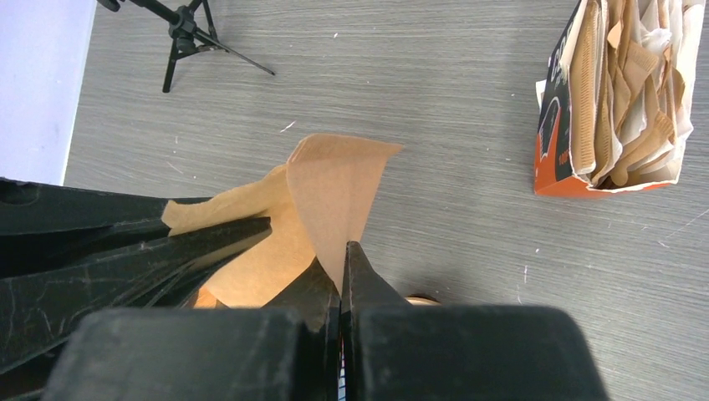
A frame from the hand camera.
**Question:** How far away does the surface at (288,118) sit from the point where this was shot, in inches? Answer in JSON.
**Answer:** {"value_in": 18}

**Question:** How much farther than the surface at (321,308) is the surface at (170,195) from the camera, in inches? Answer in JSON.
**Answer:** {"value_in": 17}

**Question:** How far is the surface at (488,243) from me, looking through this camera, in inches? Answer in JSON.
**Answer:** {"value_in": 14}

